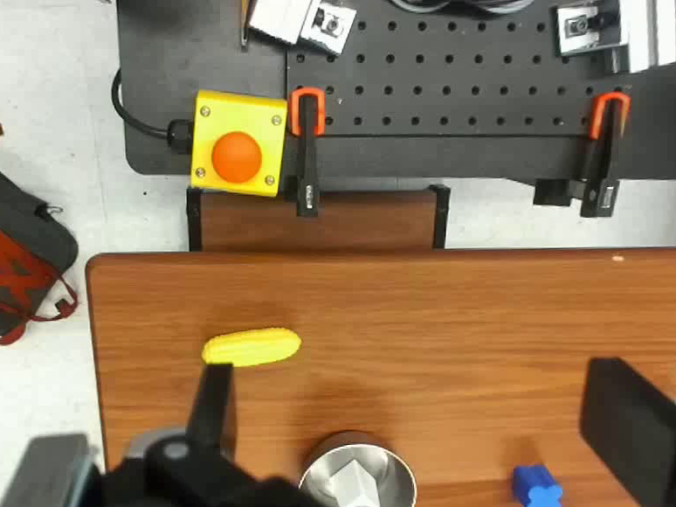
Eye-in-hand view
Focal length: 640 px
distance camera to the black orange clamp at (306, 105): 543 mm.
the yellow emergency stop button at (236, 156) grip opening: 40 mm.
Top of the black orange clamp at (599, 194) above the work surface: 23 mm.
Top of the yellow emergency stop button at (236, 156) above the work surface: 55 mm.
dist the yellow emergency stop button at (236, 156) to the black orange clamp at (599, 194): 331 mm.
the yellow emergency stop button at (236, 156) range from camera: 517 mm.
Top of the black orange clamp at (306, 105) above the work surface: 29 mm.
